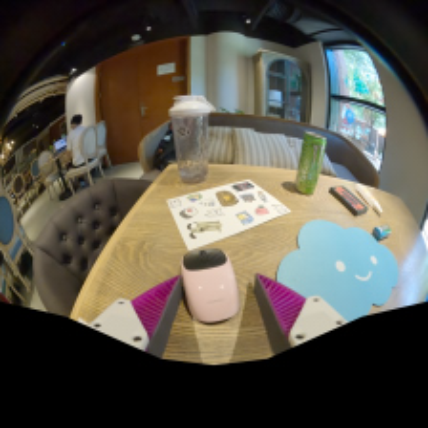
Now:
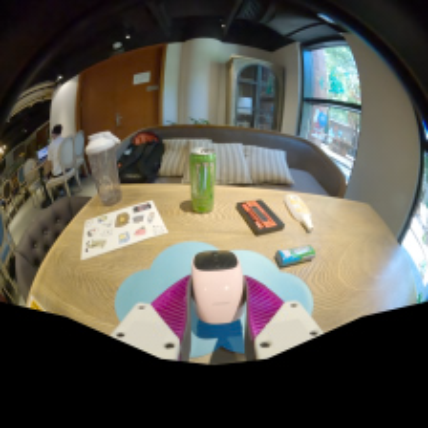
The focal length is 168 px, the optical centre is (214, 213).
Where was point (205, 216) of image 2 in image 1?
[312, 198]
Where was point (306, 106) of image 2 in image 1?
[333, 102]
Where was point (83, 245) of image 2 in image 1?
[181, 230]
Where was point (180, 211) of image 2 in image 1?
[286, 191]
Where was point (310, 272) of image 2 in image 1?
[390, 244]
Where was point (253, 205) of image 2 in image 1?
[341, 190]
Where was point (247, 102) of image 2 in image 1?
[277, 95]
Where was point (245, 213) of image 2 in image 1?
[340, 196]
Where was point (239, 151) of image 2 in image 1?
[284, 142]
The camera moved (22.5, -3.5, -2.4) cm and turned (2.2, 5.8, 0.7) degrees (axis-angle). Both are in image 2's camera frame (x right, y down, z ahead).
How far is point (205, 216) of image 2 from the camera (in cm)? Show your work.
Same point in image 1: (312, 198)
Lens distortion: too large to triangulate
Depth by eye ≈ 40.7 cm
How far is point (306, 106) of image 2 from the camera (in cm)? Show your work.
Same point in image 1: (333, 102)
Lens distortion: too large to triangulate
Depth by eye ≈ 162.9 cm
